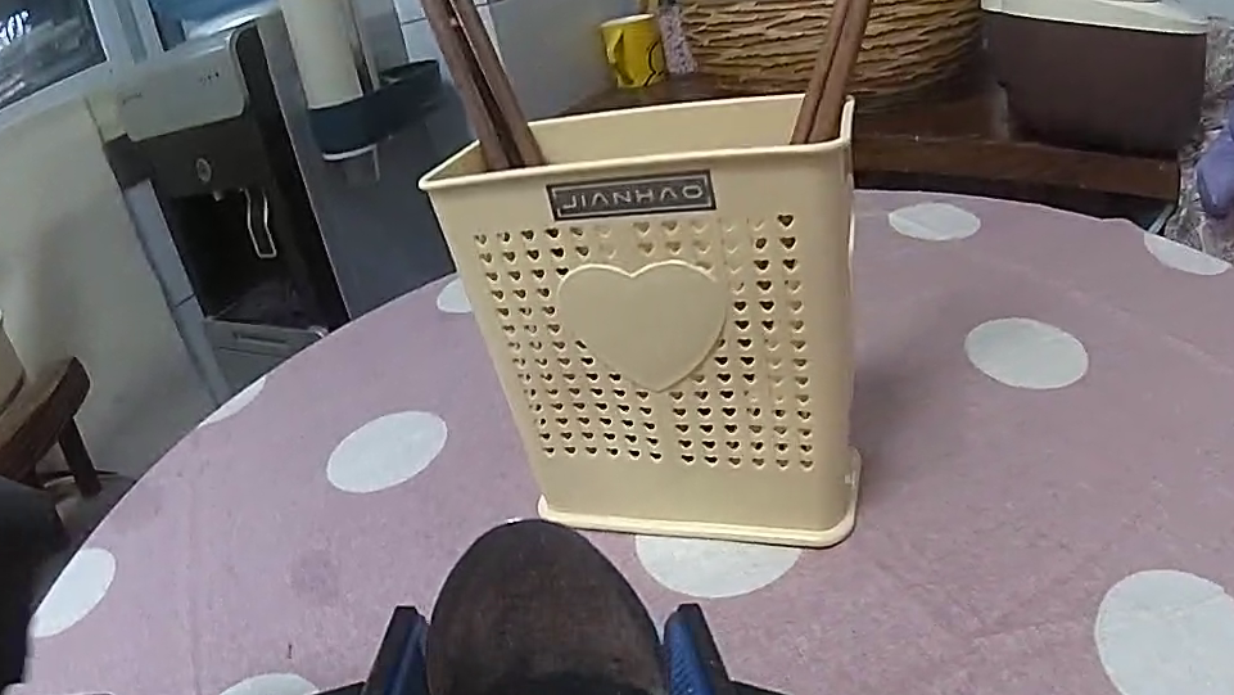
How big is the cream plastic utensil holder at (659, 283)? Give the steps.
Physical size ≈ 16.8 cm
Opposite edges: (635, 110), (643, 532)
Apparent size = sqrt((643 - 635)^2 + (532 - 110)^2) = 422 px
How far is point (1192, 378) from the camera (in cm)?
30.1
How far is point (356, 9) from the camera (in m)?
0.81
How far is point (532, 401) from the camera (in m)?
0.30
